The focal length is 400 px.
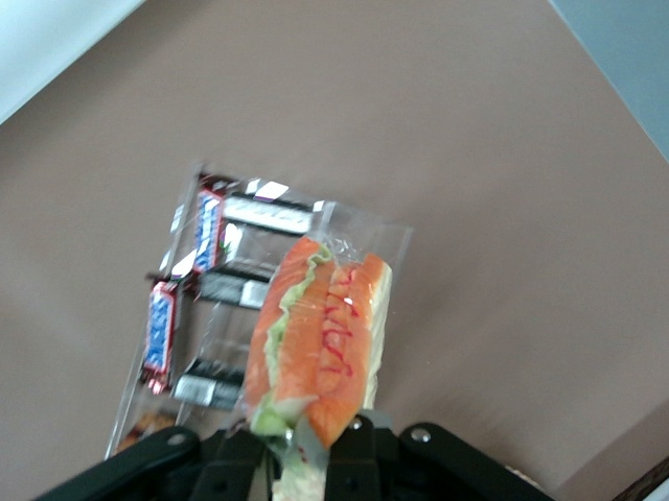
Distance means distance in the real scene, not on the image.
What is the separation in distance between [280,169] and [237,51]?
149 millimetres

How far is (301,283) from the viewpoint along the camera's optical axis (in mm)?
141

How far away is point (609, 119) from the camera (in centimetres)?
49.1

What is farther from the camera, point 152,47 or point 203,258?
point 152,47

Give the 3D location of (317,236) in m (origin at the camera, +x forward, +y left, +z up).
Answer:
(0.361, 0.020, 0.013)

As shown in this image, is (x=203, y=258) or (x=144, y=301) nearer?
(x=203, y=258)

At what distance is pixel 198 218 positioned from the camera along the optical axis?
17.34 inches

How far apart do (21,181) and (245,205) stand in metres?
0.335

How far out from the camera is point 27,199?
484 millimetres

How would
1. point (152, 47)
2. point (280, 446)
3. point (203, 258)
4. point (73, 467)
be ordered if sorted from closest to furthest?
1. point (280, 446)
2. point (203, 258)
3. point (152, 47)
4. point (73, 467)

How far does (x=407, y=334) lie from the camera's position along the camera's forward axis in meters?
0.504

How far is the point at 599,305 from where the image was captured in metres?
0.506

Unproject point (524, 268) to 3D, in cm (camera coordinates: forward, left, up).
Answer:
(50.1, -23.1, -2.2)

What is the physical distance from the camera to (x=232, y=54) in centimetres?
47.7

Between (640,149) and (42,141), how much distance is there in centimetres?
73.0

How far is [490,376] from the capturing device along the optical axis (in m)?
0.510

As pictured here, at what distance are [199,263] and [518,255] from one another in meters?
0.383
